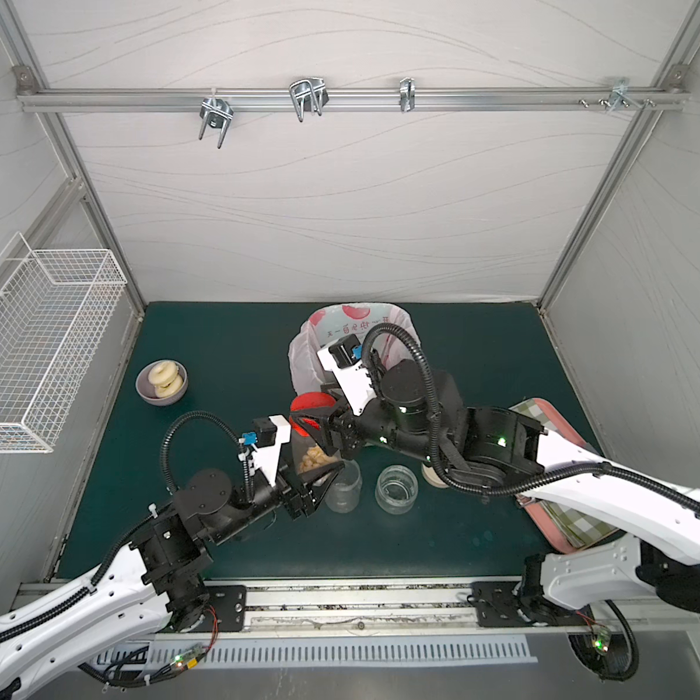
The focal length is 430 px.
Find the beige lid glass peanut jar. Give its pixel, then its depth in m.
(396, 488), 0.893 m
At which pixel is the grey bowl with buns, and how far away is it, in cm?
(162, 382), 98.3 cm
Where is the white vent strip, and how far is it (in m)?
(453, 650), 0.714 m
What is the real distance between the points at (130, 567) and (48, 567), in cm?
47.2
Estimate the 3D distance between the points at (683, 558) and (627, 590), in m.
0.135
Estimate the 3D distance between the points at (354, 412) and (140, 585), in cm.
32.9
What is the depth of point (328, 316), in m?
0.877
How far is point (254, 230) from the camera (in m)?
1.080
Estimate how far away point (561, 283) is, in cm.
119.2
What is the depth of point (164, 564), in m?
0.529
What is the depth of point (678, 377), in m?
0.812
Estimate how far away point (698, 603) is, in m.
0.436
